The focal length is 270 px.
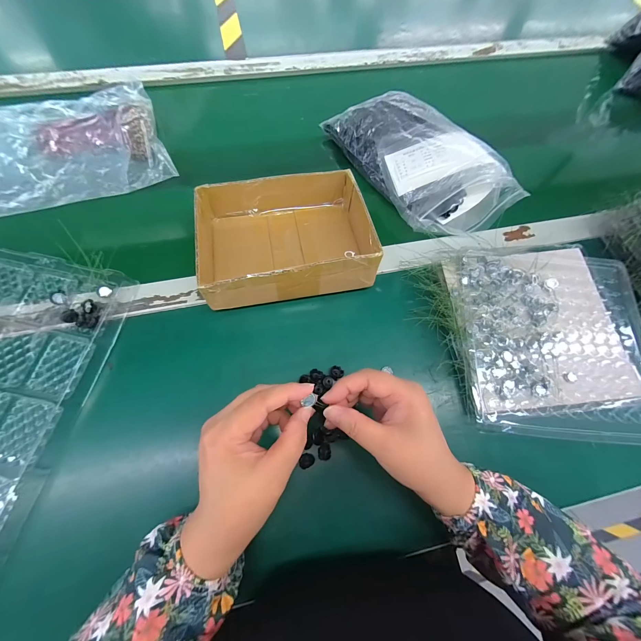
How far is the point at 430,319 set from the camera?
1.099ft

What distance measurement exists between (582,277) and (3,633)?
26.92 inches

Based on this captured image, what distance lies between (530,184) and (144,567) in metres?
1.296

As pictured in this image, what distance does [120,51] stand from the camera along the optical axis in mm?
1125

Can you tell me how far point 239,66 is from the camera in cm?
51.5

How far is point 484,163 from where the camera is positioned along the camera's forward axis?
1.207 feet

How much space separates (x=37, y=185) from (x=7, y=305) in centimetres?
20.7

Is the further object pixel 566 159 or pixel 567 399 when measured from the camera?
pixel 566 159

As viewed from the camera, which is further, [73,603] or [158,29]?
[158,29]

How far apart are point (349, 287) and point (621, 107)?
2.585 feet

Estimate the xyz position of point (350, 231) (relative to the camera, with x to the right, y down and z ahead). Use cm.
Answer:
(4.3, -12.6, 38.7)

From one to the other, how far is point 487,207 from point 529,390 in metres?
0.272

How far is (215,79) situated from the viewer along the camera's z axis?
1.634 ft

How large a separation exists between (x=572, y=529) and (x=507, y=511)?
0.076 metres

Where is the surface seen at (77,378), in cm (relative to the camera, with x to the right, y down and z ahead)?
(-26.5, 6.4, 29.8)

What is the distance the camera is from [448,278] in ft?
1.134

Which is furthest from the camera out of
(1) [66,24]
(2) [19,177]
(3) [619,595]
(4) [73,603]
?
(1) [66,24]

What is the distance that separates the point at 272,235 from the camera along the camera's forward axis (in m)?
0.381

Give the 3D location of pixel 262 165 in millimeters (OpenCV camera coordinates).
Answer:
(-102, -271, 476)

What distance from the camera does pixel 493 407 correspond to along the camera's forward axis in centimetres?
28.3

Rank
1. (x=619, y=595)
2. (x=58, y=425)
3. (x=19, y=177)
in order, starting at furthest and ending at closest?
(x=19, y=177)
(x=58, y=425)
(x=619, y=595)

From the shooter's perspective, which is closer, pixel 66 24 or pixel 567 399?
pixel 567 399

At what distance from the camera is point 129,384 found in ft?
1.000
